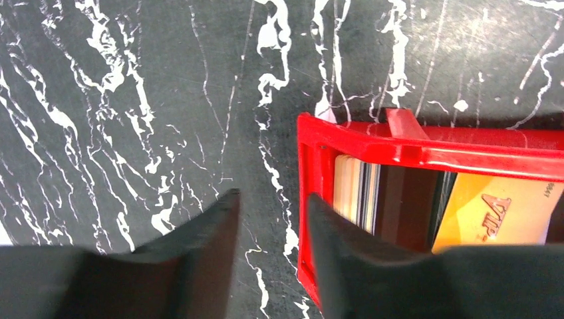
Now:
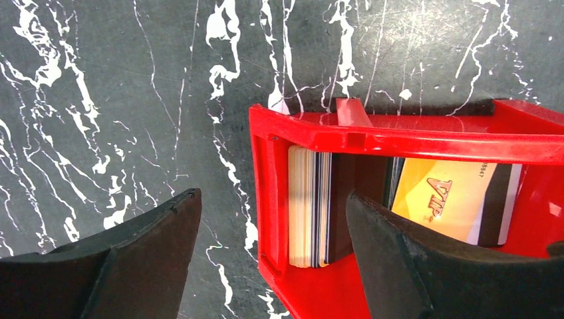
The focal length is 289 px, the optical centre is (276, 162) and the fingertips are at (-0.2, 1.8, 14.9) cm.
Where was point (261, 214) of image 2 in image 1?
[303, 221]
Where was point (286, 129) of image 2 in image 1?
[336, 139]
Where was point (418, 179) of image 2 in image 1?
[471, 194]
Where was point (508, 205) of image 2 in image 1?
out of view
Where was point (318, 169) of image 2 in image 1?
[365, 179]
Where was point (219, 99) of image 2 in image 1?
[267, 106]
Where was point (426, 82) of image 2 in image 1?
[485, 93]
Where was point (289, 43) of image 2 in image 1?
[339, 52]
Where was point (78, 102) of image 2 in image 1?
[136, 106]
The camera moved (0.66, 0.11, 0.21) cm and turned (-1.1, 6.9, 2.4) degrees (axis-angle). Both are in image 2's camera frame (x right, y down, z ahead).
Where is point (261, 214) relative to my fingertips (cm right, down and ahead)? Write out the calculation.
Match in image 1: (303, 221)
Lens distortion: small
With the camera's turn undone = (303, 221) rotated by (1.1, -6.9, -2.4) degrees = (270, 215)
Parallax in x = 270 - 261 = 9 px, too small to triangulate
Estimated depth ~ 17.8 cm
Right of the camera = (x - centre x) * depth / focal length = (261 - 276) * 17.8 / 289 = -0.9 cm
Down from the camera = (y - centre y) * depth / focal length = (214 - 162) * 17.8 / 289 = 3.2 cm
From the fingertips = (right, down, depth) - fingertips = (-0.9, 3.2, 17.8) - (-0.2, 1.8, 14.9) = (-0.7, 1.4, 2.9) cm
Is that point where the fingertips would close? no
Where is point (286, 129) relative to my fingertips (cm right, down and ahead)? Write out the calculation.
Match in image 1: (336, 139)
Lens distortion: small, but the parallax is too slight for a reliable depth
Estimated depth ~ 13.1 cm
Right of the camera = (x - centre x) * depth / focal length = (286 - 276) * 13.1 / 289 = 0.5 cm
Down from the camera = (y - centre y) * depth / focal length = (129 - 162) * 13.1 / 289 = -1.5 cm
From the fingertips = (right, down, depth) - fingertips = (0.5, -1.5, 13.1) - (-0.2, 1.8, 14.9) = (0.7, -3.3, -1.8) cm
Is that point where the fingertips would close? no
